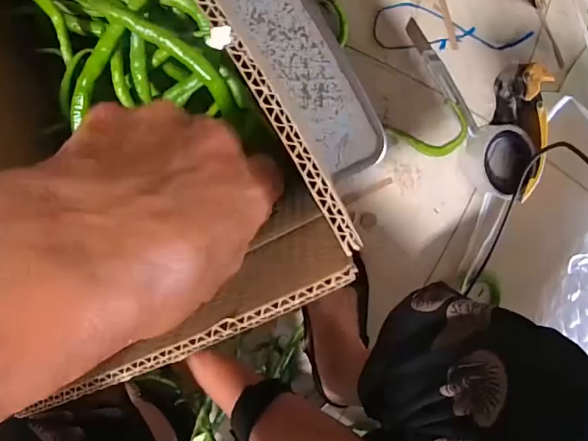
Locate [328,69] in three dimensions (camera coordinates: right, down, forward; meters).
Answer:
(0.039, -0.154, 0.478)

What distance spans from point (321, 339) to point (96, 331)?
1.577ft

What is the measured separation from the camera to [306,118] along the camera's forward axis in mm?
489

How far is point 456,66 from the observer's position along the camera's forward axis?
1.824ft

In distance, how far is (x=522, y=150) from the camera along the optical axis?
0.560 metres

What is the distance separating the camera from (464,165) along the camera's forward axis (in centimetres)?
58.4

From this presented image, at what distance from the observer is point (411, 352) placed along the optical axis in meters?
0.365

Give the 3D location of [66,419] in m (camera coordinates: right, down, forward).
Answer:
(-0.163, 0.147, 0.301)

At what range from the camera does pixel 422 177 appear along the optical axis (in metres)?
0.591

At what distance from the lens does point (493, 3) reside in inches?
21.00

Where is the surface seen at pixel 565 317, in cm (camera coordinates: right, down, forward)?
(37.9, 12.0, 57.2)

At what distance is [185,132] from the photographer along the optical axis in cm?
15.8

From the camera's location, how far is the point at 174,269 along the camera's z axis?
127 mm
